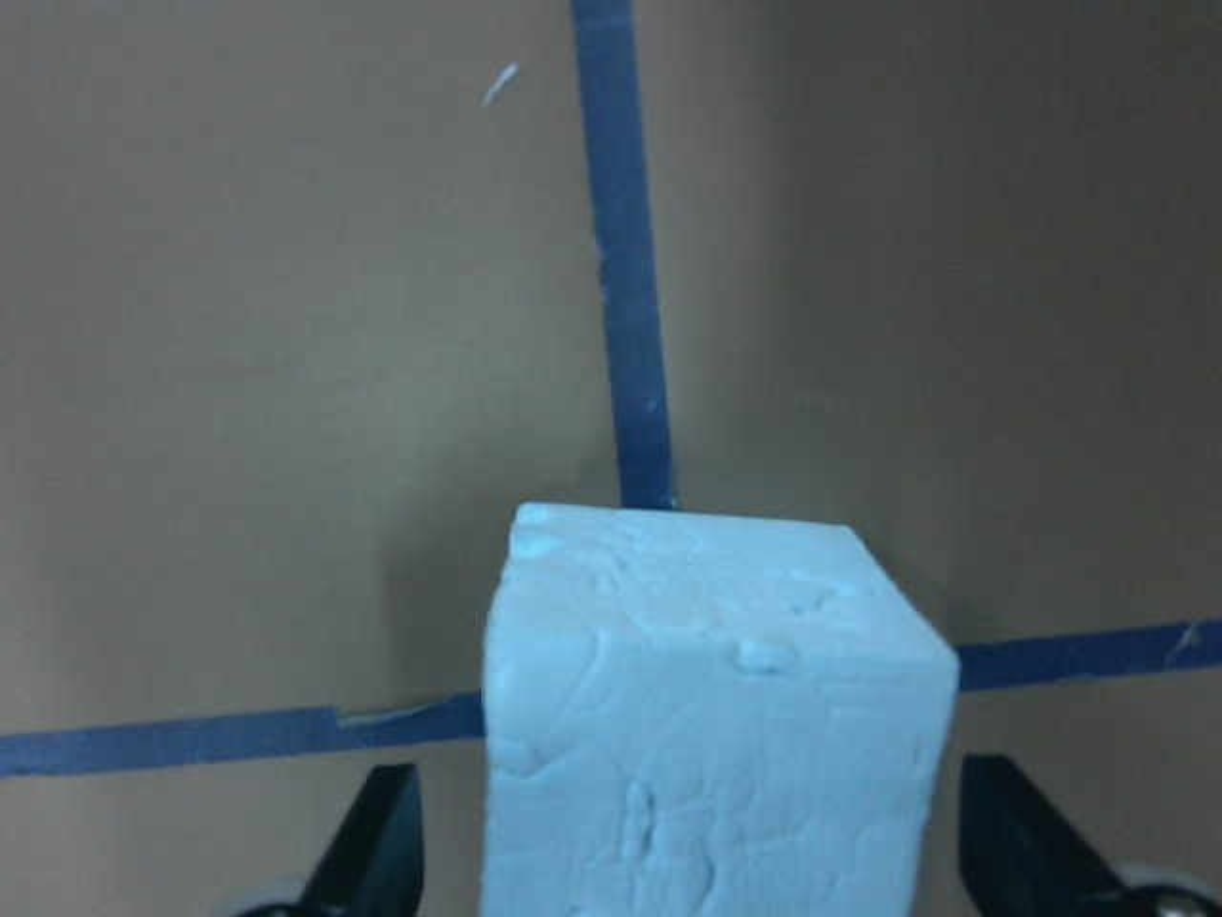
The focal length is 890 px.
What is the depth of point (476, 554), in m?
0.168
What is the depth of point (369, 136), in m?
0.151
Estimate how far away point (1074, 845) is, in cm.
11.5
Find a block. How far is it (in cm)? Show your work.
Location: (718, 698)
Edges: (485, 710), (949, 714)
Span in pixels = √((949 - 485)² + (714 - 710)²) = 464 px
Real span ≈ 5.7 cm
Depth = focal length · real span / span in pixels = 890 · 5.7 / 464 = 10.9 cm
